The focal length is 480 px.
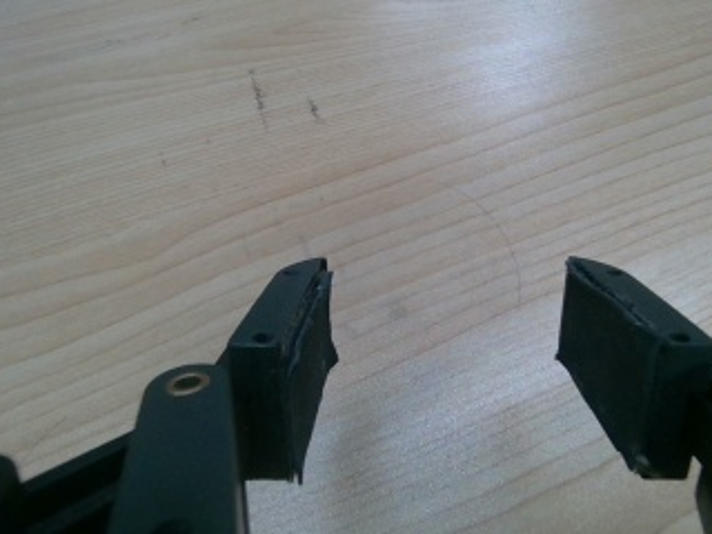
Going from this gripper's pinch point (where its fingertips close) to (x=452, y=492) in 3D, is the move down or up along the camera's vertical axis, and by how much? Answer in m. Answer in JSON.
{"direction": "down", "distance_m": 0.050}

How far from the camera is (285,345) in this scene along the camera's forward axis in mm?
73

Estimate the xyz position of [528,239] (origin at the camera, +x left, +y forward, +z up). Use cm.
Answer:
(-5.9, 16.0, 0.9)

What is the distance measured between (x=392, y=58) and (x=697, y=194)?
0.138 metres

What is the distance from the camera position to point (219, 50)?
237 mm

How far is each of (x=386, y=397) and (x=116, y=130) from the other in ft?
0.536

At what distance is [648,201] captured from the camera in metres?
0.162

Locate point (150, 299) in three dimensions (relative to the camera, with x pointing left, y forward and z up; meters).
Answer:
(0.067, 0.164, -0.011)

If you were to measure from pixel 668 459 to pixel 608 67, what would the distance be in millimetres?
187

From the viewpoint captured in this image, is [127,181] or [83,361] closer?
[83,361]

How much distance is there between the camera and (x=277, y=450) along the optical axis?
0.242 ft

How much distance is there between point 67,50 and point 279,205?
15.8 centimetres

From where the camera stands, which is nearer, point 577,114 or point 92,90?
point 577,114

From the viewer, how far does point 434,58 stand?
0.217m

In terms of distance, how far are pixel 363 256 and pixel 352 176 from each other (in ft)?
0.121

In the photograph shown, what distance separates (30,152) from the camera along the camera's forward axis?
211mm

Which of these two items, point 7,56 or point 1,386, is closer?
point 1,386

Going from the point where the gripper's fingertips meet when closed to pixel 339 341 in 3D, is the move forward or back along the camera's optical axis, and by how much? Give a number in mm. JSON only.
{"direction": "forward", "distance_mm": 36}

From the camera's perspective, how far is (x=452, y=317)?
5.81 inches

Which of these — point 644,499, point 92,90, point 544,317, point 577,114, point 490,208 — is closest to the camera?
point 644,499

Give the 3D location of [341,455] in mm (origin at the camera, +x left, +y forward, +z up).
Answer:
(4, 130, -50)

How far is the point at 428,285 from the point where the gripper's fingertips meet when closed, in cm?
4.3

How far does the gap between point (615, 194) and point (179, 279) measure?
15.5cm

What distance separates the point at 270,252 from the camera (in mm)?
169

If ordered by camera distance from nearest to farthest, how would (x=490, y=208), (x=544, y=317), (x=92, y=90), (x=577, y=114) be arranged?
(x=544, y=317), (x=490, y=208), (x=577, y=114), (x=92, y=90)

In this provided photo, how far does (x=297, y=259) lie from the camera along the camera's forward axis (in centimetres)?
16.6

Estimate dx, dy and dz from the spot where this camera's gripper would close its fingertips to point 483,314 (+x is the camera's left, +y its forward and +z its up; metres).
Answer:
(-0.020, 0.035, -0.007)
